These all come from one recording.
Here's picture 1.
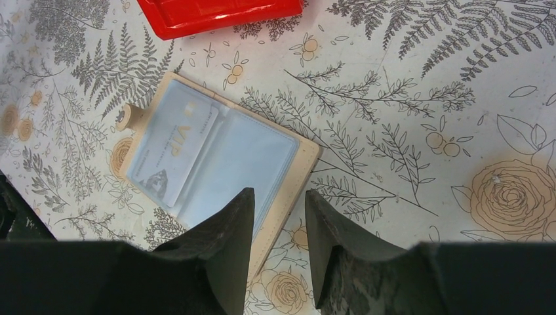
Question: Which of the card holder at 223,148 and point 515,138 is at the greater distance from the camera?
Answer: card holder at 223,148

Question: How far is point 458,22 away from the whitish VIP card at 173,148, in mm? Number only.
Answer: 216

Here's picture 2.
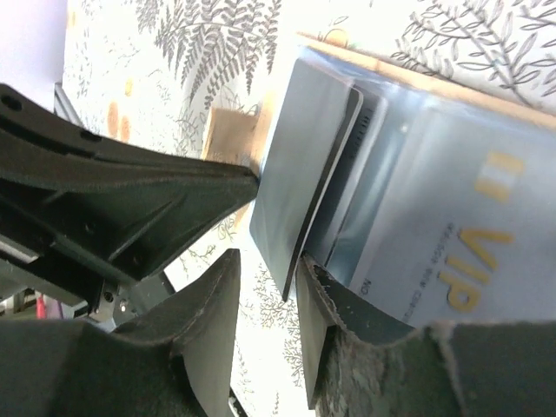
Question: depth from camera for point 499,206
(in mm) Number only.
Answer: 97

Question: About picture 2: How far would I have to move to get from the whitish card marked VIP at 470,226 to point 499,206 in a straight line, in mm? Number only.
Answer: 9

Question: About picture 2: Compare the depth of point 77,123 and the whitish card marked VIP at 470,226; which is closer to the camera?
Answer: whitish card marked VIP at 470,226

